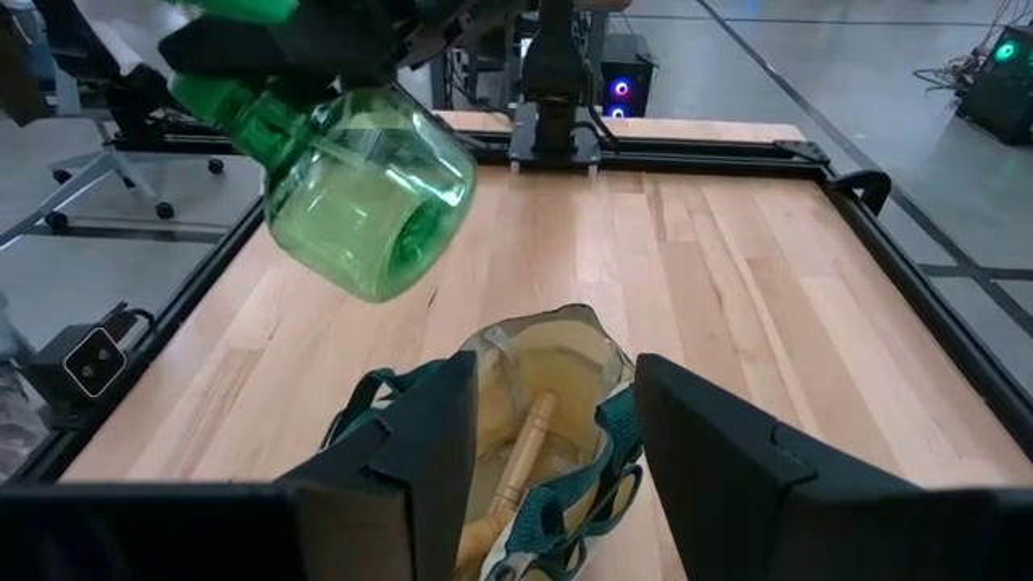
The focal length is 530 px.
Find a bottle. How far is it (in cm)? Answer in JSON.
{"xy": [372, 171], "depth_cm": 20.6}
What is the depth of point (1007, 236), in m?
2.144
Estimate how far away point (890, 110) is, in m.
3.107
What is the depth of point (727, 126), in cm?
82.6
